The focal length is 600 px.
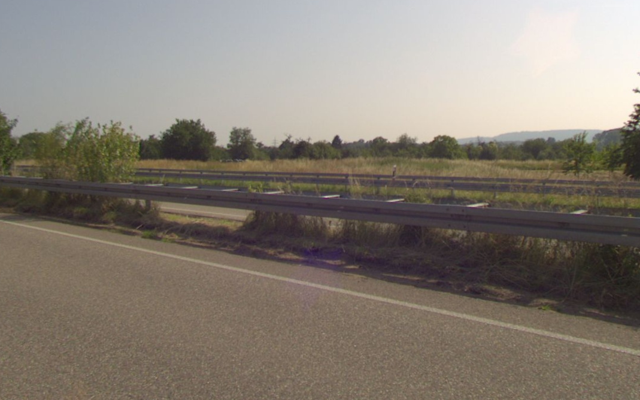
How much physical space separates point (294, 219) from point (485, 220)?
12.2 ft

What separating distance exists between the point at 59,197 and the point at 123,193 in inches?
136

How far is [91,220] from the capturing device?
13.7 meters

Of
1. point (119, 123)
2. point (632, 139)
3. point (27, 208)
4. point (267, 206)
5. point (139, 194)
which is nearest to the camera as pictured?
point (267, 206)

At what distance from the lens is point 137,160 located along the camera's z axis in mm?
14283

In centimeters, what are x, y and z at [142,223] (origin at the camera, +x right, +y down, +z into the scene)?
(-360, 43, 1252)

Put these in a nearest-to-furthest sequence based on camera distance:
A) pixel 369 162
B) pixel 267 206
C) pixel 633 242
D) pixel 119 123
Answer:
pixel 633 242 < pixel 267 206 < pixel 119 123 < pixel 369 162

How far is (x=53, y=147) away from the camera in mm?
16148

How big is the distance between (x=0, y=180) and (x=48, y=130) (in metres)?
3.08

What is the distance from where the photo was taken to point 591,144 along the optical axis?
4844cm

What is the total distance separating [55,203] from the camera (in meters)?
15.8

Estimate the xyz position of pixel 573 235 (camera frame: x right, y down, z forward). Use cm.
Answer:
(271, 37, 628)

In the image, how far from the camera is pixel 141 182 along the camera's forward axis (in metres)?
14.0

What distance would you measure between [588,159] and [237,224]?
44.5 m

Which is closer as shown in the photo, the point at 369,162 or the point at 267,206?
the point at 267,206

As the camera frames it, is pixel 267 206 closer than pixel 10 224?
Yes

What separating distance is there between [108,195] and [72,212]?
138 centimetres

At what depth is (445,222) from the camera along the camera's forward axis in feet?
24.2

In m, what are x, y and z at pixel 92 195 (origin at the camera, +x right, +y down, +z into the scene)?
(-5.23, -0.13, 14.20)

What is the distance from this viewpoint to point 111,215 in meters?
13.5

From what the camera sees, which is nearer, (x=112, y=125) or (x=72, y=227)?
(x=72, y=227)

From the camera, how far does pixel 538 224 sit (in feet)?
21.7

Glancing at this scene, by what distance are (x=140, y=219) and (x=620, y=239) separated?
31.2ft
